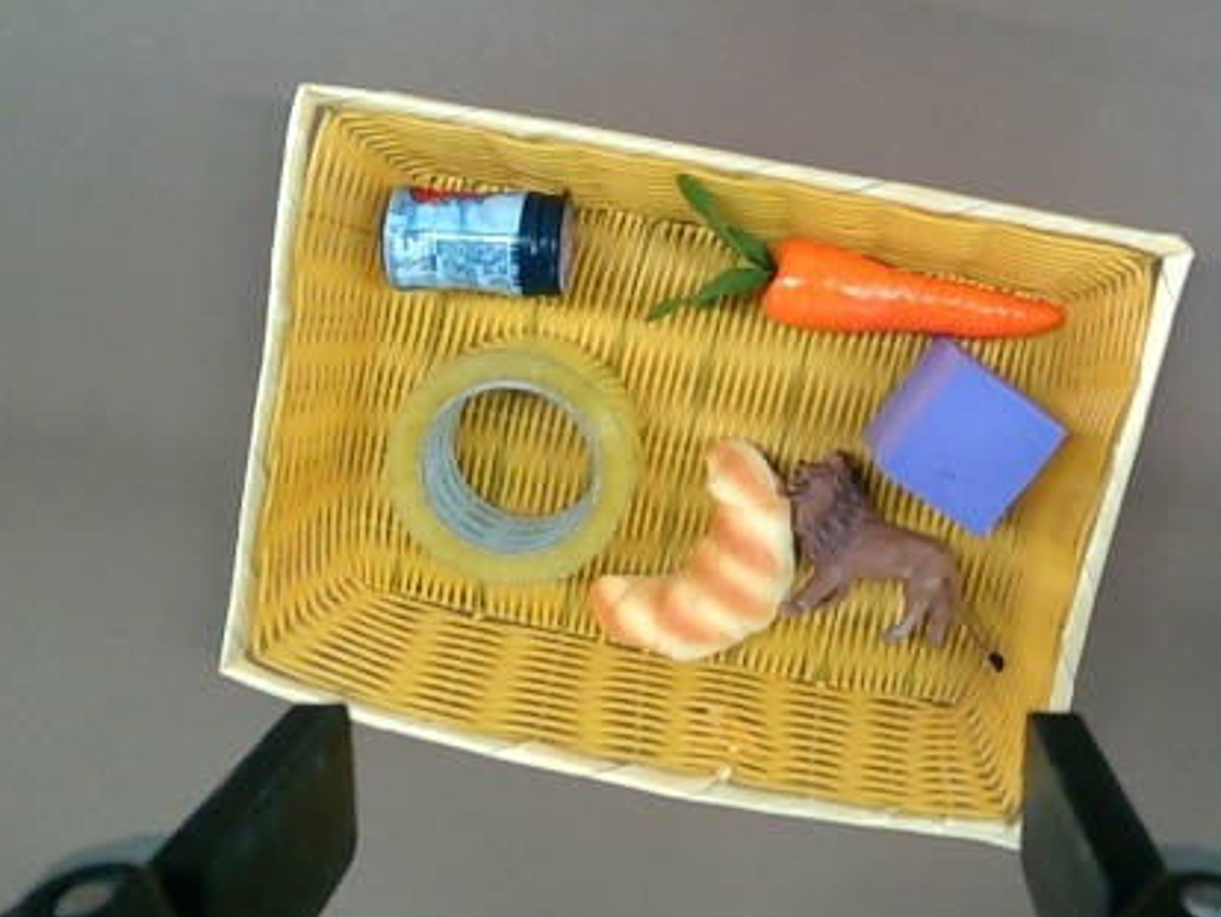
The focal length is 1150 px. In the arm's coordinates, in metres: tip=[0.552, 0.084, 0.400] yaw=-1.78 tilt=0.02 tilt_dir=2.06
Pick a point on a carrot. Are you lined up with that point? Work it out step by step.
Carrot: pixel (815, 287)
Going straight down, the gripper lands at: (757, 341)
Error right in the image ≈ 0.028 m
Error up in the image ≈ 0.029 m
Image right, in the arm's axes = (cos(yaw), sin(yaw)) = (cos(-1.78), sin(-1.78)) = (-0.208, -0.978)
Image up, in the arm's axes = (-sin(yaw), cos(yaw)) = (0.978, -0.208)
Move = error right × image right + error up × image up = 0.028 × (-0.208, -0.978) + 0.029 × (0.978, -0.208) = (0.023, -0.033) m
New position = tip + move = (0.552, 0.084) + (0.023, -0.033) = (0.575, 0.051) m
Length of the move = √(0.023² + (-0.033)²) = 0.040 m
Lined up (within 0.02 m)? 0.040 ≥ 0.02, so no
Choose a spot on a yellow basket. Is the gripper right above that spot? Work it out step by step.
Yellow basket: pixel (836, 723)
Going straight down, the gripper lands at: (757, 341)
Error right in the image ≈ 0.035 m
Error up in the image ≈ -0.185 m
Image right, in the arm's axes = (cos(yaw), sin(yaw)) = (cos(-1.78), sin(-1.78)) = (-0.208, -0.978)
Image up, in the arm's axes = (-sin(yaw), cos(yaw)) = (0.978, -0.208)
Move = error right × image right + error up × image up = 0.035 × (-0.208, -0.978) + (-0.185) × (0.978, -0.208) = (-0.188, 0.004) m
New position = tip + move = (0.552, 0.084) + (-0.188, 0.004) = (0.364, 0.088) m
Length of the move = √((-0.188)² + 0.004²) = 0.188 m
Lined up (within 0.02 m)? 0.188 ≥ 0.02, so no
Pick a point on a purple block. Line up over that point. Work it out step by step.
Purple block: pixel (959, 437)
Going straight down, the gripper lands at: (757, 341)
Error right in the image ≈ 0.089 m
Error up in the image ≈ -0.035 m
Image right, in the arm's axes = (cos(yaw), sin(yaw)) = (cos(-1.78), sin(-1.78)) = (-0.208, -0.978)
Image up, in the arm's axes = (-sin(yaw), cos(yaw)) = (0.978, -0.208)
Move = error right × image right + error up × image up = 0.089 × (-0.208, -0.978) + (-0.035) × (0.978, -0.208) = (-0.053, -0.080) m
New position = tip + move = (0.552, 0.084) + (-0.053, -0.080) = (0.499, 0.004) m
Length of the move = √((-0.053)² + (-0.080)²) = 0.096 m
Lined up to begin with (within 0.02 m)? 0.096 ≥ 0.02, so no
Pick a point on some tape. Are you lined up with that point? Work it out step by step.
Tape: pixel (482, 541)
Going straight down, the gripper lands at: (757, 341)
Error right in the image ≈ -0.128 m
Error up in the image ≈ -0.085 m
Image right, in the arm's axes = (cos(yaw), sin(yaw)) = (cos(-1.78), sin(-1.78)) = (-0.208, -0.978)
Image up, in the arm's axes = (-sin(yaw), cos(yaw)) = (0.978, -0.208)
Move = error right × image right + error up × image up = -0.128 × (-0.208, -0.978) + (-0.085) × (0.978, -0.208) = (-0.057, 0.143) m
New position = tip + move = (0.552, 0.084) + (-0.057, 0.143) = (0.495, 0.227) m
Length of the move = √((-0.057)² + 0.143²) = 0.154 m
Lined up (within 0.02 m)? 0.154 ≥ 0.02, so no
